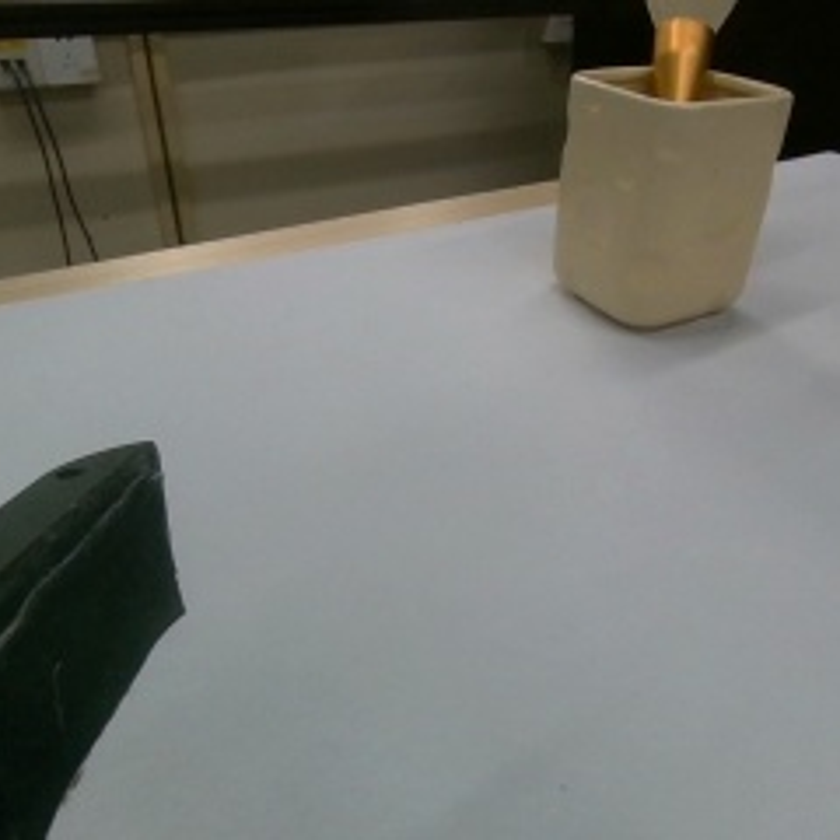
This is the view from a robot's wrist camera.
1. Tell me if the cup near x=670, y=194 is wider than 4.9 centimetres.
Yes
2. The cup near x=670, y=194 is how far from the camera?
33.2 centimetres
